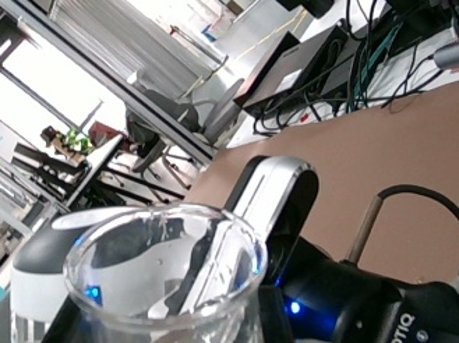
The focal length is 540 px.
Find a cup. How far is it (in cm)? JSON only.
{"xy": [163, 279], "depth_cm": 16.2}
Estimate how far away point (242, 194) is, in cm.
28.5
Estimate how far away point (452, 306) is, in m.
0.260
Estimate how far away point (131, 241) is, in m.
0.160
